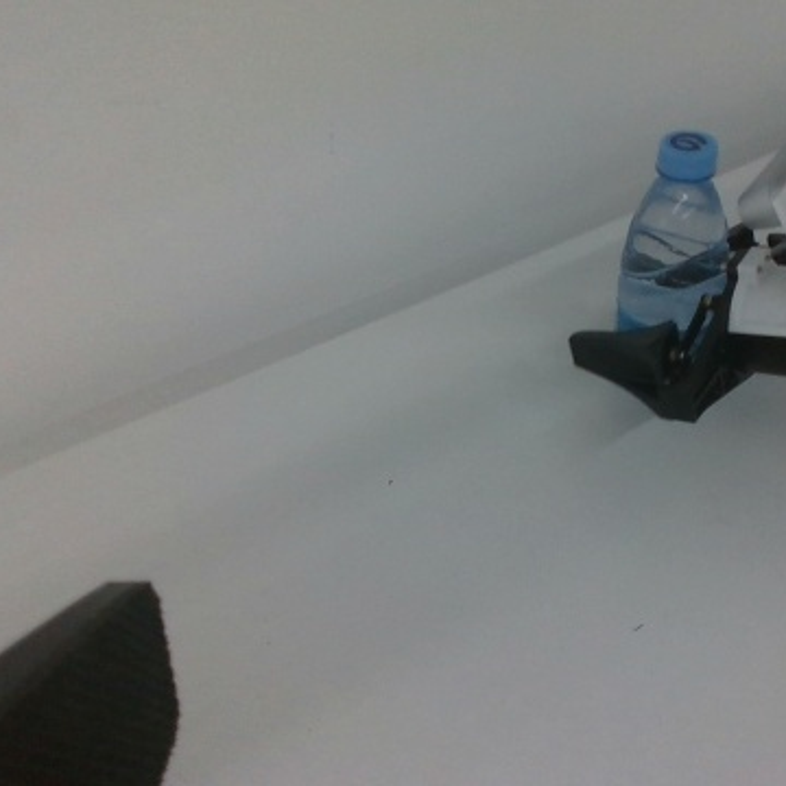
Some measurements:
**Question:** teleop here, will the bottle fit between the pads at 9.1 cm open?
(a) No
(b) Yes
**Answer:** (b) Yes

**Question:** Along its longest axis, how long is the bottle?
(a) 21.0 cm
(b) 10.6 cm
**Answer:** (b) 10.6 cm

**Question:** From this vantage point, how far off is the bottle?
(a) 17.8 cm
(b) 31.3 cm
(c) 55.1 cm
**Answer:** (c) 55.1 cm

